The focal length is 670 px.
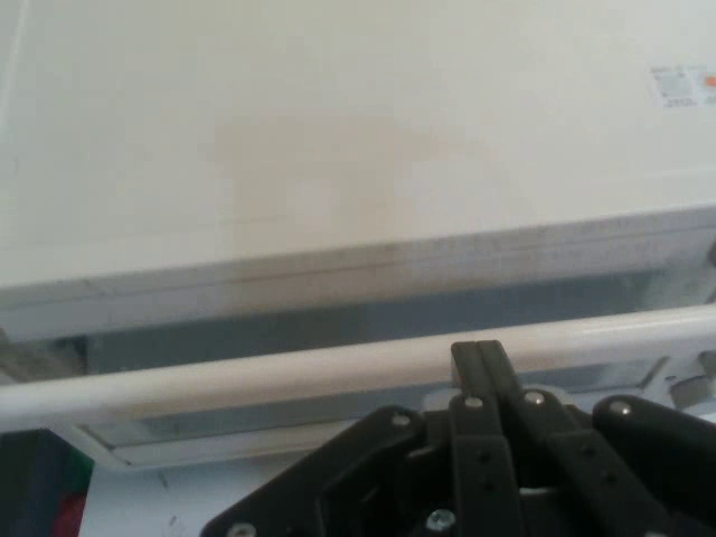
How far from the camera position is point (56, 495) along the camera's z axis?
0.619 meters

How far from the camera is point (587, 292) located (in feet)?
1.230

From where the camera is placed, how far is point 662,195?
0.310 meters

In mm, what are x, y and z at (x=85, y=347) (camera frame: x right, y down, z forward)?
(-145, 42, 361)

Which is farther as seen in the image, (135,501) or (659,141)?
(135,501)

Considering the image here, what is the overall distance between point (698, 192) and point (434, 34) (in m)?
0.157

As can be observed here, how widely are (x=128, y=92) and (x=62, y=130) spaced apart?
0.125 ft

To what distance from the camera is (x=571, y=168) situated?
1.050ft

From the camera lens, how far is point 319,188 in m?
0.320

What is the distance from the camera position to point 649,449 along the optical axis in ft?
0.432

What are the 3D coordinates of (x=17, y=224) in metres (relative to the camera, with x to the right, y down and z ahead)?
(-0.158, -0.020, 0.316)

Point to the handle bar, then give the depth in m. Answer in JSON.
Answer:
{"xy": [281, 382], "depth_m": 0.295}

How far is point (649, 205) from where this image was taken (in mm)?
308

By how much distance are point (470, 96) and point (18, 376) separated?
28.5 cm

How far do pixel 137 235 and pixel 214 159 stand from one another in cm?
5.3

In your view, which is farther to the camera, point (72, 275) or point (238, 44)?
point (238, 44)

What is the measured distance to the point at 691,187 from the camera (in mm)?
311

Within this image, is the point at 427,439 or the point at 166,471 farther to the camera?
the point at 166,471
